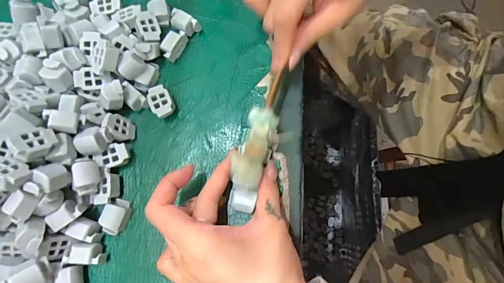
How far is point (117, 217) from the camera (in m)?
0.253
